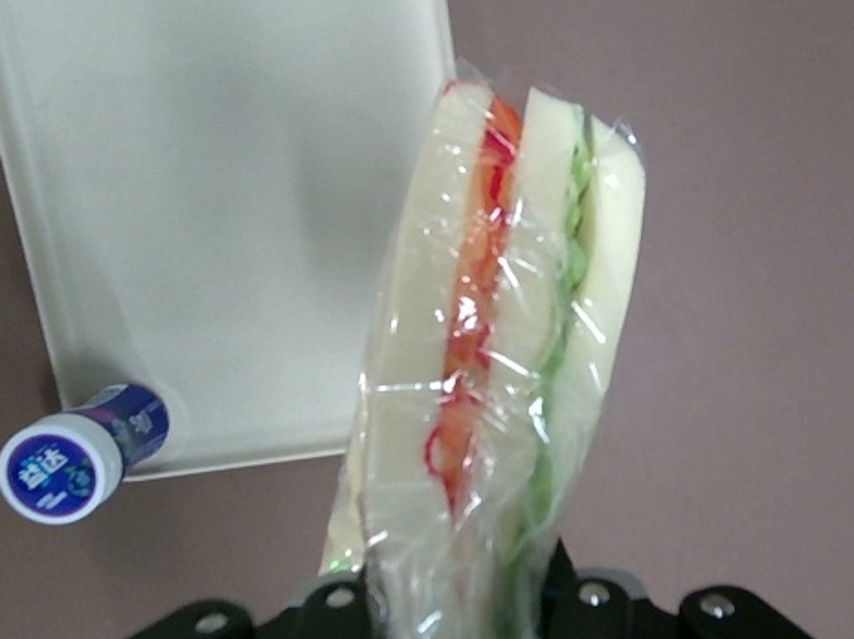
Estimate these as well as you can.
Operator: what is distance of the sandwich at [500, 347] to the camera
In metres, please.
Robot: Looks like 0.129 metres.
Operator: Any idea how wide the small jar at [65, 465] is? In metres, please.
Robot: Somewhere near 0.050 metres.
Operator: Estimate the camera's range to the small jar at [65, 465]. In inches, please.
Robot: 14.2 inches, roughly.
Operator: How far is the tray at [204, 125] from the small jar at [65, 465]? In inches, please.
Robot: Around 7.9 inches, point to point.
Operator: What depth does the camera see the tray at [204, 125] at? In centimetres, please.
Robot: 41.7 centimetres.
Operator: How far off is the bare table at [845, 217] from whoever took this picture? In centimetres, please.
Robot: The bare table at [845, 217] sits about 44.9 centimetres away.
